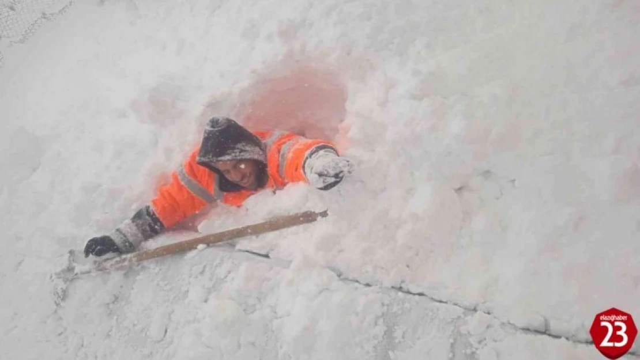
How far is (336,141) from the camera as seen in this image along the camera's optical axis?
10.1 ft

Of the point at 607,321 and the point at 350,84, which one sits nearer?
the point at 607,321

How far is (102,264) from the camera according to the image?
291cm

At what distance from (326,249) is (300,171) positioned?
1.64 ft

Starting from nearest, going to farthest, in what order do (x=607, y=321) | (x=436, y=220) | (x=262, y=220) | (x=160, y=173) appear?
(x=607, y=321) < (x=436, y=220) < (x=262, y=220) < (x=160, y=173)

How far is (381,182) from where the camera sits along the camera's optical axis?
253 cm

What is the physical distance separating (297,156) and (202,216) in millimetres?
998

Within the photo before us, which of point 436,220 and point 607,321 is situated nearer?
point 607,321

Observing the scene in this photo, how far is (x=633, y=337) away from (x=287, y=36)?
2.93 meters

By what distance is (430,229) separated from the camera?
90.6 inches

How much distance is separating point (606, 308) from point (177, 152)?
2.81m

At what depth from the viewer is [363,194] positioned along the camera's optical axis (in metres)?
2.54

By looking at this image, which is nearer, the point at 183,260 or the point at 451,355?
the point at 451,355

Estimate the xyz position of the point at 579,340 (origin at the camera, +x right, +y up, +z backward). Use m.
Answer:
(1.08, -0.67, -1.91)

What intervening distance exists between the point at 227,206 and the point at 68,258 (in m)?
1.13

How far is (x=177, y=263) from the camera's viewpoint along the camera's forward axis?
9.13 feet

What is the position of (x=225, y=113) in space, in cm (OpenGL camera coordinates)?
(-73, 52, -356)

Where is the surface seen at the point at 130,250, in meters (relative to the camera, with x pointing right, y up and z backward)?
(-1.23, -0.46, -2.98)

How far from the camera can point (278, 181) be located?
9.64ft

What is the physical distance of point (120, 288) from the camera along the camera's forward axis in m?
2.87

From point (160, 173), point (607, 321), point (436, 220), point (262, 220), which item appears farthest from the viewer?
point (160, 173)

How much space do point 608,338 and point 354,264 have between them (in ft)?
3.67

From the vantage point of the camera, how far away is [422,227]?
2311mm
